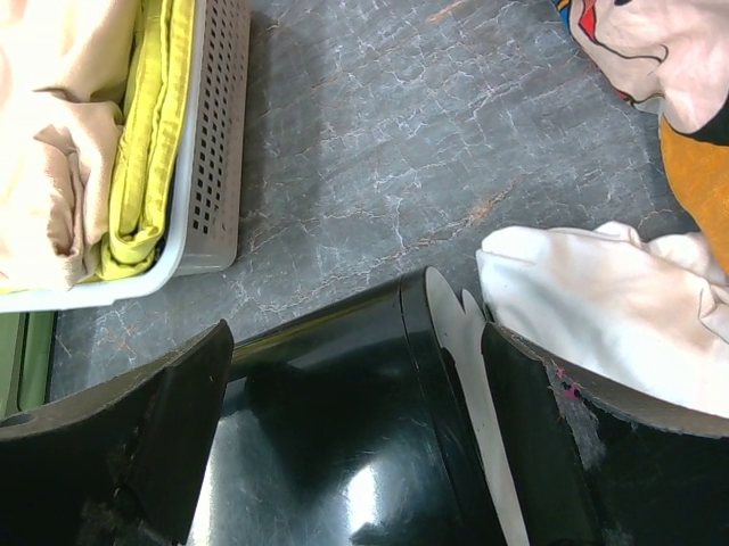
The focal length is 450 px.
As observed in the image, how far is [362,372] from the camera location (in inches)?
5.74

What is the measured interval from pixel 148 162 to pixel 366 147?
0.163 metres

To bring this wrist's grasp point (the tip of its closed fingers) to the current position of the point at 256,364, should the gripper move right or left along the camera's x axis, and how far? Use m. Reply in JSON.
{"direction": "left", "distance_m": 0.036}

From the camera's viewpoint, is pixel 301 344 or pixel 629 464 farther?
pixel 301 344

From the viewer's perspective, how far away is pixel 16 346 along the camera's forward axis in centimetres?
41.5

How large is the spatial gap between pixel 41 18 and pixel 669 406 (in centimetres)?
49.1

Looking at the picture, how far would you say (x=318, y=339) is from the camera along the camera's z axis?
156 mm

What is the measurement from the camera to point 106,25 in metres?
0.276

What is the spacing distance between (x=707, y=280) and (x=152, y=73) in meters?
0.362

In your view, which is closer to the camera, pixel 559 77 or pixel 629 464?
pixel 629 464

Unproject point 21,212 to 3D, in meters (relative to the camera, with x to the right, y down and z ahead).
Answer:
(-0.241, -0.044, 0.311)

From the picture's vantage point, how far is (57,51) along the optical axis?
0.322m

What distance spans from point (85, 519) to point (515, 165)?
303 millimetres

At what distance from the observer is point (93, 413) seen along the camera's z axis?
0.078 meters

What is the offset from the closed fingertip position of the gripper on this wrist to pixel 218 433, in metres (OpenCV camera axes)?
(-0.051, 0.038, 0.014)

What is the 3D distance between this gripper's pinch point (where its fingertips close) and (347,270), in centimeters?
19.9

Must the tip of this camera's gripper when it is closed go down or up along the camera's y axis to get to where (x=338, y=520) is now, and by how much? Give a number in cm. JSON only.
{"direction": "down", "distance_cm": 5.8}

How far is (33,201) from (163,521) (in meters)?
0.293

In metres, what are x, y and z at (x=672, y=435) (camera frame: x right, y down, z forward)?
(0.043, 0.022, 0.061)

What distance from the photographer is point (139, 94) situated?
288mm

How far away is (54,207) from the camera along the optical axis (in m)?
0.248

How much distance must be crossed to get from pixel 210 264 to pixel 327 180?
11.7cm

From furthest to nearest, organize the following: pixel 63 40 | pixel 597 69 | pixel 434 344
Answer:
pixel 63 40 → pixel 597 69 → pixel 434 344

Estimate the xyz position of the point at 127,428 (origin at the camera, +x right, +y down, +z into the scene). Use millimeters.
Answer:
(-44, 29, 83)

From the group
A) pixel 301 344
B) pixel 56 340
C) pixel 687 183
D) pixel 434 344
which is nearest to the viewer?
pixel 434 344

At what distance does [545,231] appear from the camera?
270 millimetres

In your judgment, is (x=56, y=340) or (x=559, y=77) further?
(x=56, y=340)
